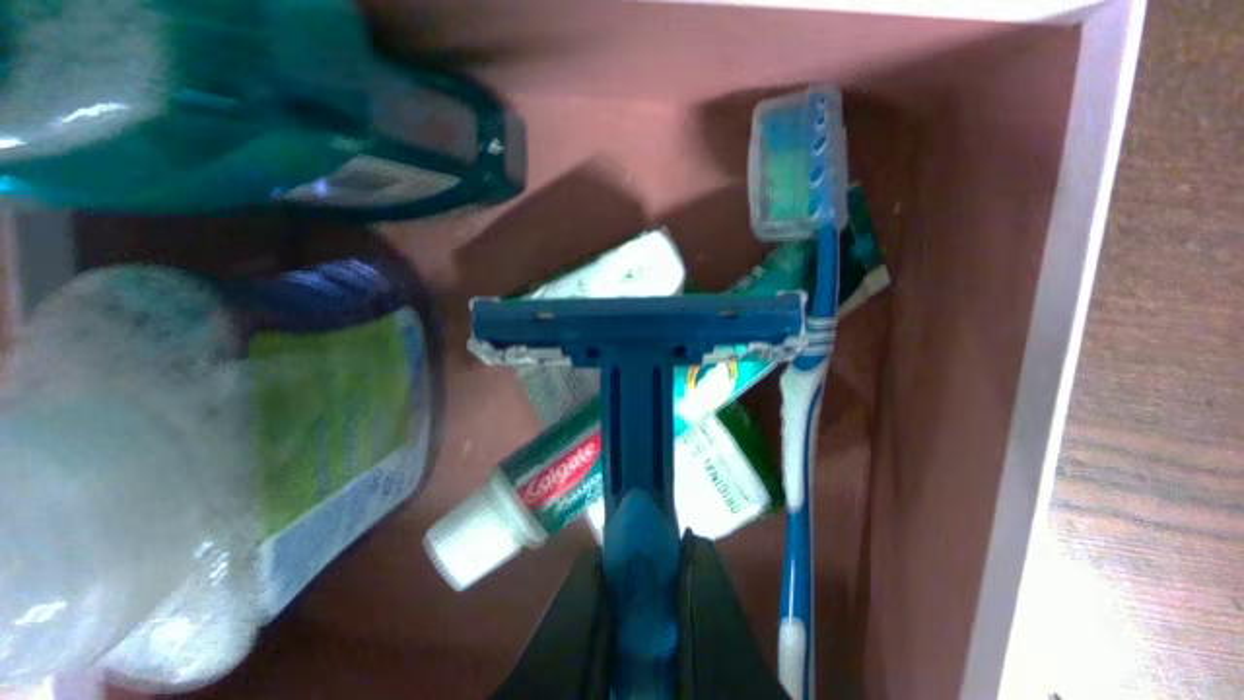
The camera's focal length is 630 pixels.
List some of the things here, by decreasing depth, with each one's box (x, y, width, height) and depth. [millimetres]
1. blue toothbrush: [748, 89, 98, 611]; 158 mm
2. pink box: [206, 0, 939, 700]; 131 mm
3. teal mouthwash bottle: [0, 0, 525, 220]; 71 mm

